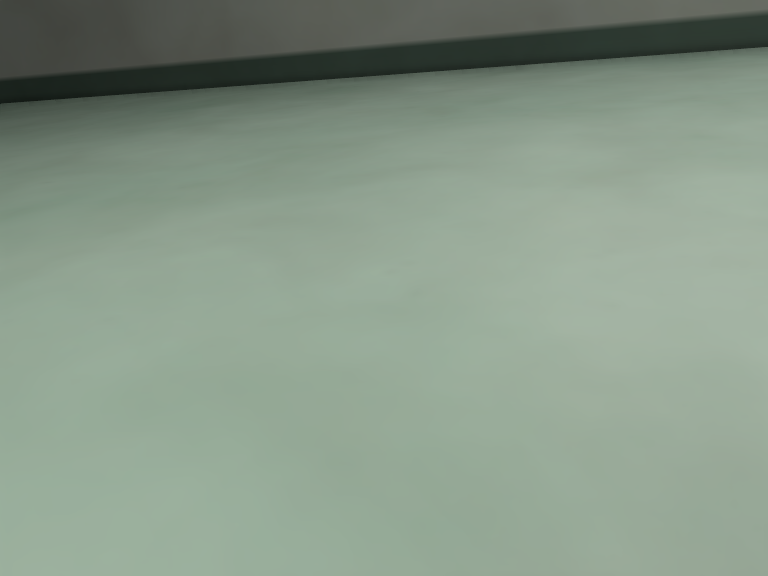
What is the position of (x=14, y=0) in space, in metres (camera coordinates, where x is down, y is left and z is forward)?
(-1.423, 1.828, 3.351)

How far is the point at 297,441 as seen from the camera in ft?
1.46

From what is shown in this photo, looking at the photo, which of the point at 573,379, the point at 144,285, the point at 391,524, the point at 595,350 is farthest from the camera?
the point at 144,285

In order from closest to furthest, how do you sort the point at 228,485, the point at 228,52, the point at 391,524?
the point at 391,524 → the point at 228,485 → the point at 228,52

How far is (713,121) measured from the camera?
4.284 feet

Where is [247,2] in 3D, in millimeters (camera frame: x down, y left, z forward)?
(-1273, 609, 3020)

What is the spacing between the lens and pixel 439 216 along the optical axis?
890 mm

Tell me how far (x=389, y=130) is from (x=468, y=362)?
113.7 centimetres

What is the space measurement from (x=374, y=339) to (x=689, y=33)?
8.316 ft

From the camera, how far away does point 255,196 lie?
109.3 cm

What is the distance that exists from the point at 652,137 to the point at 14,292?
1.05m

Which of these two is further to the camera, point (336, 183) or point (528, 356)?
point (336, 183)

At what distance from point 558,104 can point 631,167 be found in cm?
72.1

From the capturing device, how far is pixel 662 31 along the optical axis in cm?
260.2

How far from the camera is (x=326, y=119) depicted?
6.058 feet

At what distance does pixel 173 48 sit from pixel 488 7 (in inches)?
58.82

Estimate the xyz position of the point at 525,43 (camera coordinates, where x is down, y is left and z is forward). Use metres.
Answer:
(-0.996, -0.576, 2.758)

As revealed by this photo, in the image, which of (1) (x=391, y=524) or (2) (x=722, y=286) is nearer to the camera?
(1) (x=391, y=524)

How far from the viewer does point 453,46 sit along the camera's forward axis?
2.84 m

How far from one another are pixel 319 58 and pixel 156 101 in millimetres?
733

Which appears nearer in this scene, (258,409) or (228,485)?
(228,485)

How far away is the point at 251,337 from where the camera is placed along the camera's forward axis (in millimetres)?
600

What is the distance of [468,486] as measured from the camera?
38.7 centimetres
